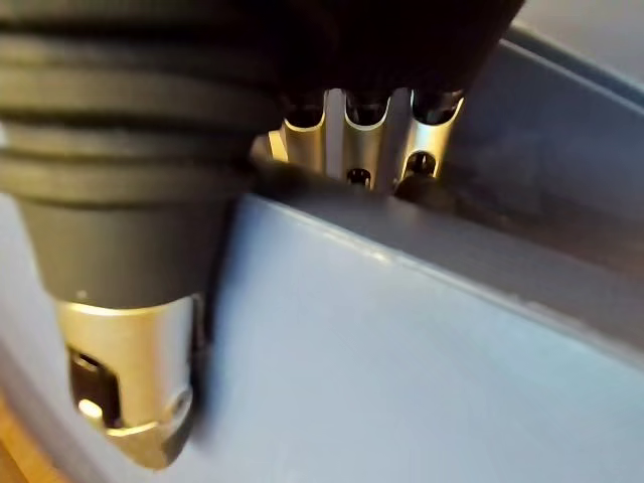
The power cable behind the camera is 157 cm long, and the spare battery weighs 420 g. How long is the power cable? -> The power cable is 157 cm long.
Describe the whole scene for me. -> A black robot hand with metal fingertips is reaching over the edge of a smooth blue-grey object. One thick finger is on the near side and several thinner fingers are on the far side. A bit of orange-brown surface shows in the bottom left corner, and parts of the photo are blurry.
Tell me how far into the scene the spot at pixel column 286, row 405 sits, measured from the camera. Round it. Say it as you would aloud. -> eight centimetres
Checking: how far is the spot at pixel column 197, row 313 from my camera right now? Round it. Say it as you would aloud. -> eight centimetres
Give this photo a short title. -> Robot hand at an edge
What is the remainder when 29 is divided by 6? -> 5
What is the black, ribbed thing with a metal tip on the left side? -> It is a finger of the robot's hand.
For this image, determine the depth of the point near column 401, row 353. Round it. Say it as you would aloud. -> seven centimetres
